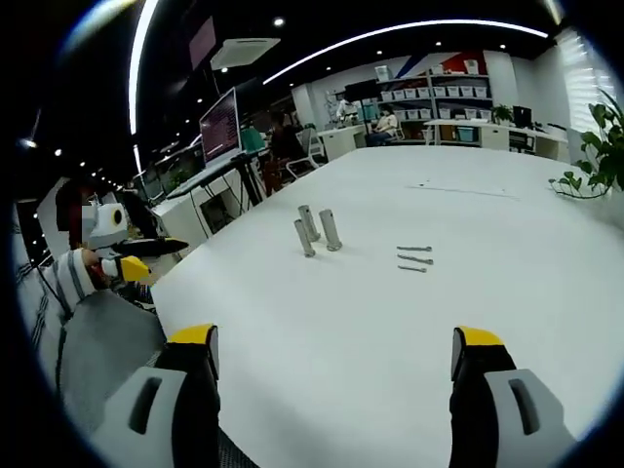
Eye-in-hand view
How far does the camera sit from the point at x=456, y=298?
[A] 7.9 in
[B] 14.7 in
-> A
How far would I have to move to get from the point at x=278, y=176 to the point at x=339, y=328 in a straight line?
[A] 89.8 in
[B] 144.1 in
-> A
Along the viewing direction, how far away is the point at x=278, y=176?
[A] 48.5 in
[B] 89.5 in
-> B
